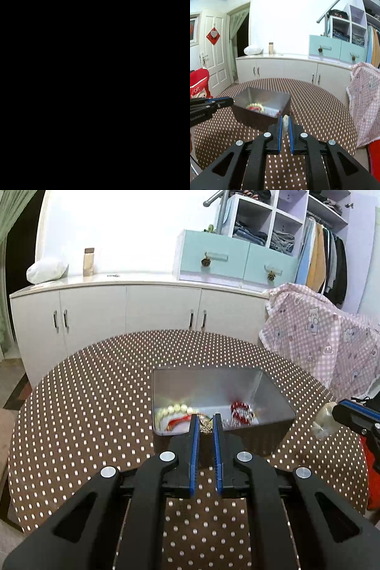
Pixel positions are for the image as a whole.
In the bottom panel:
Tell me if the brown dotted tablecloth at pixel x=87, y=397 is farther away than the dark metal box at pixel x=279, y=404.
Yes
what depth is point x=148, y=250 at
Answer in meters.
1.073 m
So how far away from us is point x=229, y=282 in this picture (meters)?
0.969 m
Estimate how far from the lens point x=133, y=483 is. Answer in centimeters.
6.8 cm
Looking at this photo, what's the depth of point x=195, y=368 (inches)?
8.7 in
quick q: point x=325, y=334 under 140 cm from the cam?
Yes
